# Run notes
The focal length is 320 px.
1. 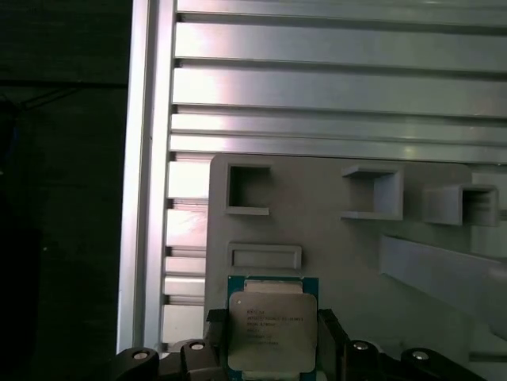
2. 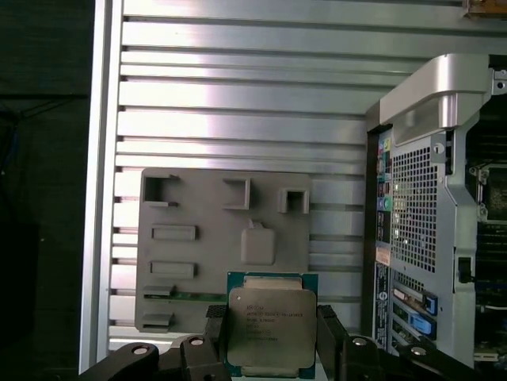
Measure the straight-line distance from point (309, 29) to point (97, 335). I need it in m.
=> Roughly 0.488 m.
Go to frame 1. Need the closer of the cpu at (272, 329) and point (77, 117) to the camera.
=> The cpu at (272, 329).
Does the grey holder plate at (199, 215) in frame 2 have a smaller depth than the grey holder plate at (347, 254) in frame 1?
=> No.
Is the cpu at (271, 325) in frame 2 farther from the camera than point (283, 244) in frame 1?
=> No.
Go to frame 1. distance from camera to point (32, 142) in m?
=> Roughly 1.088 m.
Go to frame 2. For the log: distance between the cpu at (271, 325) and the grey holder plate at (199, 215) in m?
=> Roughly 0.265 m.
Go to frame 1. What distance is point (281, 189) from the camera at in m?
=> Roughly 0.257 m.
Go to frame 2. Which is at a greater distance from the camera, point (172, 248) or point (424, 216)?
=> Point (172, 248).
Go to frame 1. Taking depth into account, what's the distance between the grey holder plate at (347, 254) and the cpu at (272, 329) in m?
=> Roughly 0.127 m.
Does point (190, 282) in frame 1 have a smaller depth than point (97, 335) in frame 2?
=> Yes.
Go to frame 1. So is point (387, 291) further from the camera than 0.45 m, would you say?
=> No.
